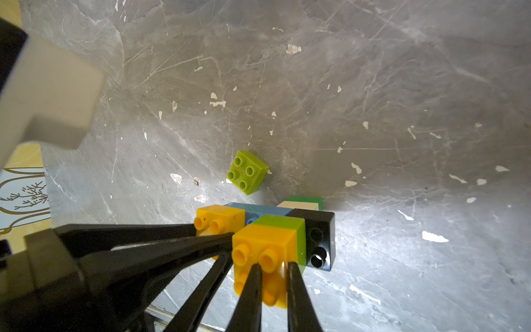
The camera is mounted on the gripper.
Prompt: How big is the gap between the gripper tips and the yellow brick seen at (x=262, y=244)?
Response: 21 mm

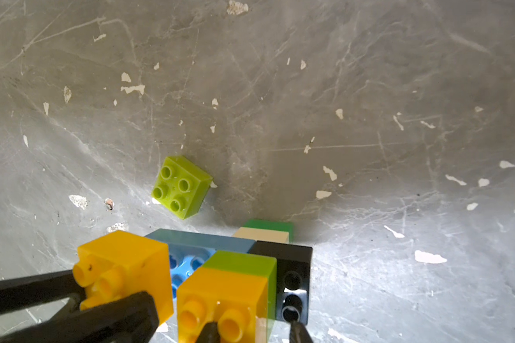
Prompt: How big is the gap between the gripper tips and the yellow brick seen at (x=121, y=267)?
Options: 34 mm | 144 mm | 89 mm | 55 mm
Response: 55 mm

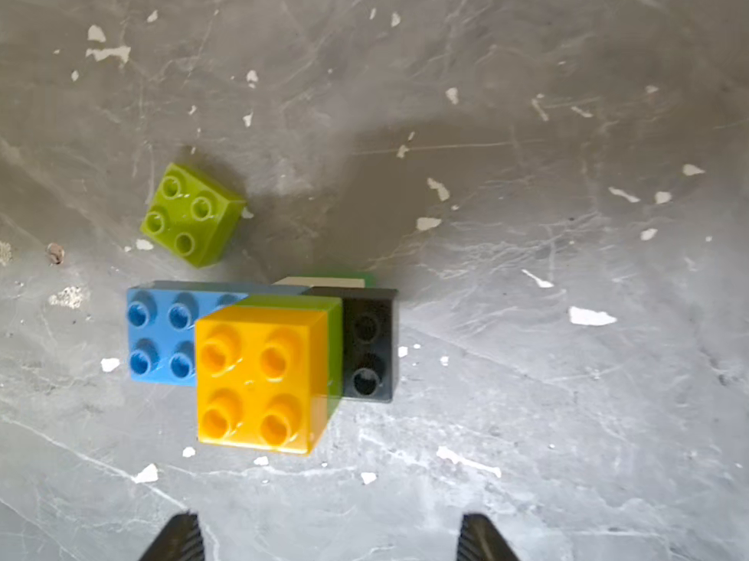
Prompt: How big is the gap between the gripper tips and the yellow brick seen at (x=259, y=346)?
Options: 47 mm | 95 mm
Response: 47 mm

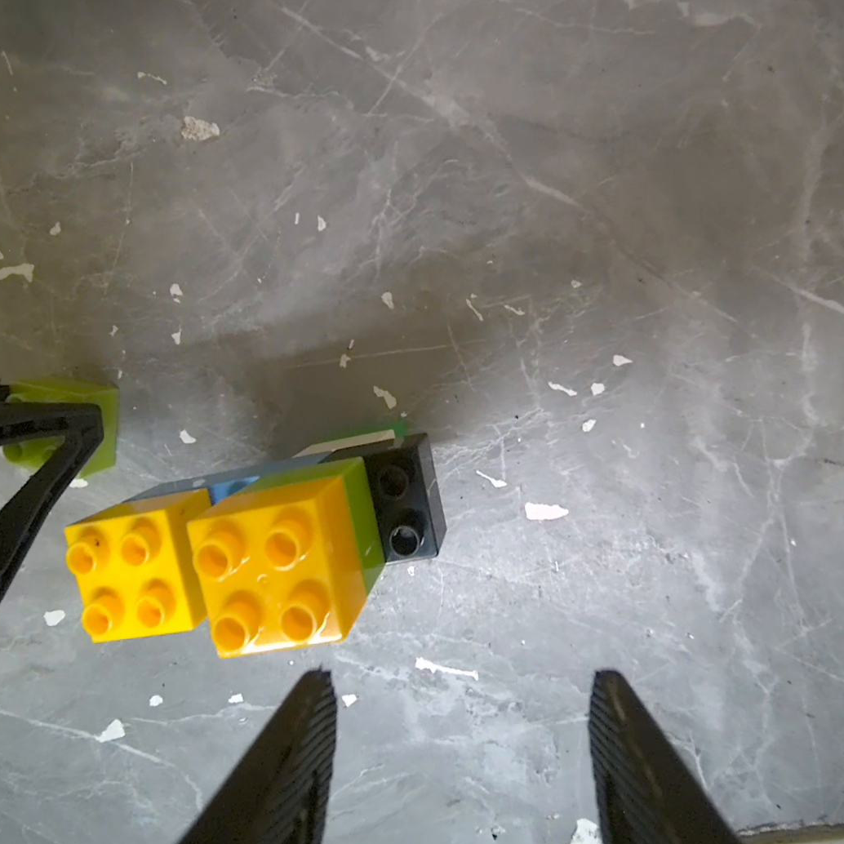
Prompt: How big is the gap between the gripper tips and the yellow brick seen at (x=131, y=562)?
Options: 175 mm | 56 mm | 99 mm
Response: 99 mm

